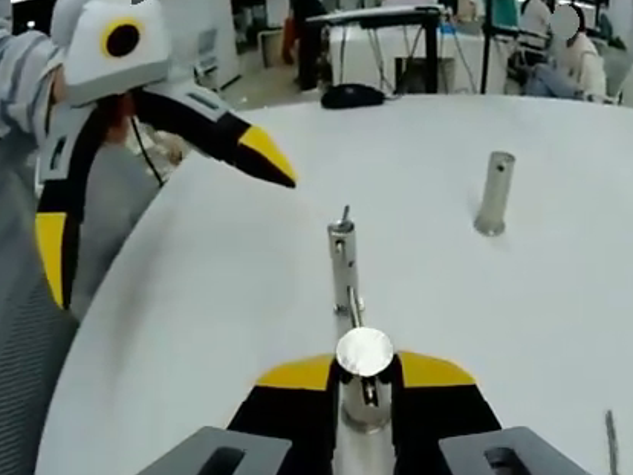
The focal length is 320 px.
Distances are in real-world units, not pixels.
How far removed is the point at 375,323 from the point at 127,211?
288mm

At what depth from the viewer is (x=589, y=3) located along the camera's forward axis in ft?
8.760

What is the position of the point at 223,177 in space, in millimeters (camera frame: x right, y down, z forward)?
(-108, -67, 359)

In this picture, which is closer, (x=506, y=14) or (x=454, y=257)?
(x=454, y=257)

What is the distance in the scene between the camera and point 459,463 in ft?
0.154

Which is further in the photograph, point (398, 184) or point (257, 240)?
point (398, 184)

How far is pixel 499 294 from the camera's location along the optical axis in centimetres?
18.5

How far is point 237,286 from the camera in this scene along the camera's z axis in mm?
223

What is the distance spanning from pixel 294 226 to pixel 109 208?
0.209 metres

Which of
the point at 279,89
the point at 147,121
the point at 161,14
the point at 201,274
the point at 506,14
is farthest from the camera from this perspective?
the point at 279,89

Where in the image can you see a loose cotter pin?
[612,452]

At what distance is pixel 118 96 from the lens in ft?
0.645

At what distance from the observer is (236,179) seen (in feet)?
1.159

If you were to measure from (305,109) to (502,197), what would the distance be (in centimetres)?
41.6

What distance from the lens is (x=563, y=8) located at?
1224 millimetres

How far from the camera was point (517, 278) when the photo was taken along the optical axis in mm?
190

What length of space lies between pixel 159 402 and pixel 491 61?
2.248 metres

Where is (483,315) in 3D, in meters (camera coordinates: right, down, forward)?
(0.100, 0.050, 0.175)
